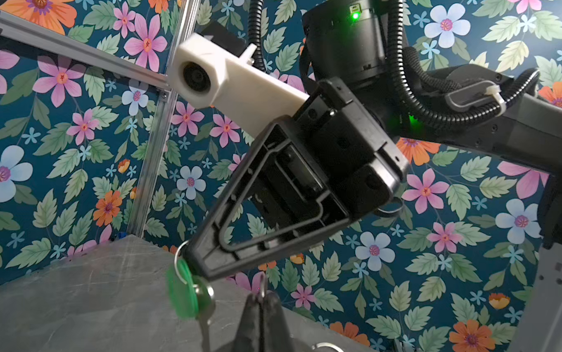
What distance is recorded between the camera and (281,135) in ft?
0.497

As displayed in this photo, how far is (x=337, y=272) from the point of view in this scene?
28.41 inches

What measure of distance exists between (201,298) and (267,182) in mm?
68

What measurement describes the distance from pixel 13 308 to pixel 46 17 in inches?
16.91

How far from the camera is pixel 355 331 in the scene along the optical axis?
2.380 ft

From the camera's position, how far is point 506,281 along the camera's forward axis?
0.651 meters

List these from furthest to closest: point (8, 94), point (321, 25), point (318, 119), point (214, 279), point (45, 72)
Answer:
1. point (45, 72)
2. point (8, 94)
3. point (321, 25)
4. point (318, 119)
5. point (214, 279)

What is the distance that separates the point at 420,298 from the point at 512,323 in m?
0.181

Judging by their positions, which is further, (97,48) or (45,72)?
(97,48)

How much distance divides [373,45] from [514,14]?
60.9 centimetres

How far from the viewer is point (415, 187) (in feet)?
2.177

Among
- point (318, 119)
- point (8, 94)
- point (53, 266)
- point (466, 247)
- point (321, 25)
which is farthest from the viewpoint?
point (466, 247)

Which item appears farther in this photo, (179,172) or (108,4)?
(179,172)

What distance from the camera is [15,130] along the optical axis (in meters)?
0.418

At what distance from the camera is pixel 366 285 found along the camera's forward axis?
71.1 centimetres

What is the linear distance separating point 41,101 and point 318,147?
524 millimetres

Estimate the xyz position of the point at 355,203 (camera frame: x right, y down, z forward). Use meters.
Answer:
(0.038, 0.013, 0.149)

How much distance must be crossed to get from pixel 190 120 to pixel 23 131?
367 millimetres

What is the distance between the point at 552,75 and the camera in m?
0.587

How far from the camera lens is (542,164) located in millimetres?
244

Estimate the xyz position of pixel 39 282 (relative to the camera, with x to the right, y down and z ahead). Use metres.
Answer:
(-0.433, 0.176, 0.487)

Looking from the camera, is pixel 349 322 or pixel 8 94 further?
pixel 349 322

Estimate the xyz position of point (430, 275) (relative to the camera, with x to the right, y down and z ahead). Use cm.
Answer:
(34.0, 21.0, 68.0)
